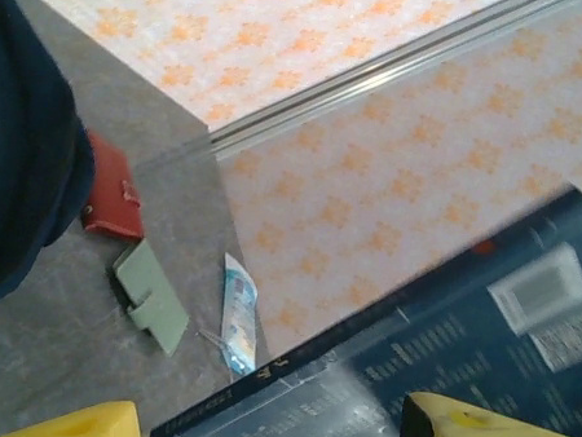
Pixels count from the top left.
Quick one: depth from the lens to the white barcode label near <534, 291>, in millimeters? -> Looks like 169 millimeters.
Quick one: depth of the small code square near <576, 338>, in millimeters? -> Looks like 186 millimeters.
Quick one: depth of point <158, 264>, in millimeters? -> Looks like 532 millimeters.
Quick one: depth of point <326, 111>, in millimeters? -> Looks like 893 millimeters.
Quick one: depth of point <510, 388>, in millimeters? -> Looks like 196 millimeters.
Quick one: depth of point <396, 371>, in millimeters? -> Looks like 181 millimeters.
